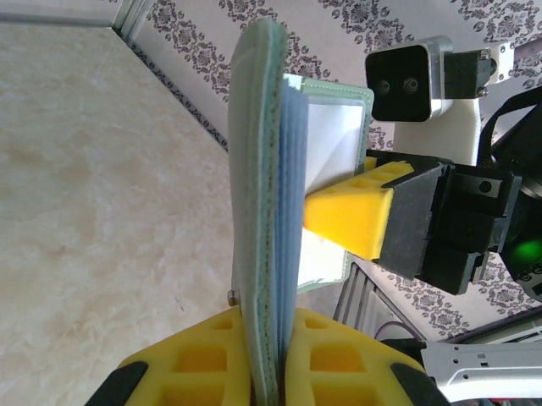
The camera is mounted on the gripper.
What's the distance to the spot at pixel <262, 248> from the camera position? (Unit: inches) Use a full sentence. From where the picture was taken, the spot at pixel <262, 248> is about 2.4 inches away.
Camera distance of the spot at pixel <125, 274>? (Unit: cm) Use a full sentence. Seen from the camera, the spot at pixel <125, 274> lies at a depth of 39.6 centimeters.
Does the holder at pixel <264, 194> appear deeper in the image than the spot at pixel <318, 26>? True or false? false
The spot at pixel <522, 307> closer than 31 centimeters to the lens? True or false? false
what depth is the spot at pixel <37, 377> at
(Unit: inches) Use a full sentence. Measured from the camera, the spot at pixel <37, 377> is 11.4 inches away.
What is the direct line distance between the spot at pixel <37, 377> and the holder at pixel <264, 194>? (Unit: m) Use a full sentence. Taking depth into account, the spot at pixel <37, 377> and the holder at pixel <264, 194> are 0.341 meters apart.
